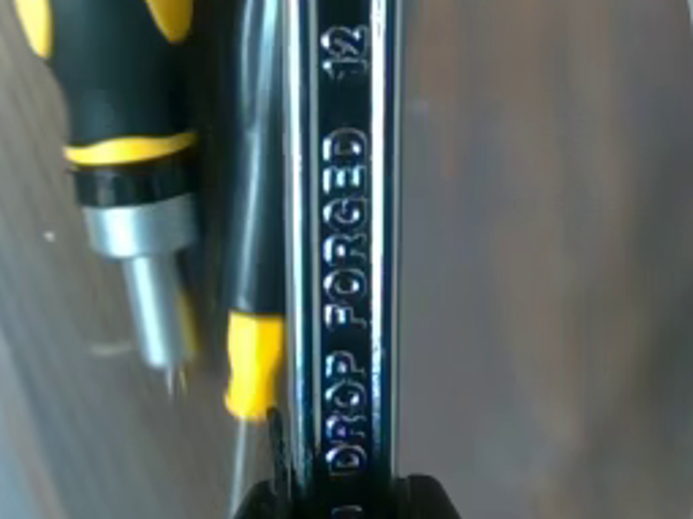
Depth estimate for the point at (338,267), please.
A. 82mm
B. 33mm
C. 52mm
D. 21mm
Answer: A
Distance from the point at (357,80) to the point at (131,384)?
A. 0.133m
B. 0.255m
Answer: A
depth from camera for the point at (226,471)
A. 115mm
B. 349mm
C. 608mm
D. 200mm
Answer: D
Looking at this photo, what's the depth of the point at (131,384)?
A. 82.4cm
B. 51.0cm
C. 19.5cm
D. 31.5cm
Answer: C
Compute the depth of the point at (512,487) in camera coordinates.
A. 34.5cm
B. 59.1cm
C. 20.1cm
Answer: C
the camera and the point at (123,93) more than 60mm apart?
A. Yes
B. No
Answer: A
